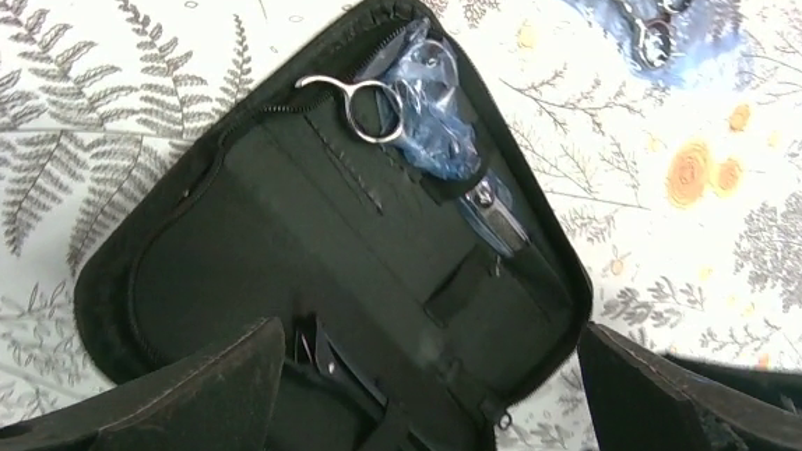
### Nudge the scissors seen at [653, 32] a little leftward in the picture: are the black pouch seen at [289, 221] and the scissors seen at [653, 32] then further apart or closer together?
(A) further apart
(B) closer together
(B)

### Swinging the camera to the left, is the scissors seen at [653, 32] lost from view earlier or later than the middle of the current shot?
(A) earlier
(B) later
(A)

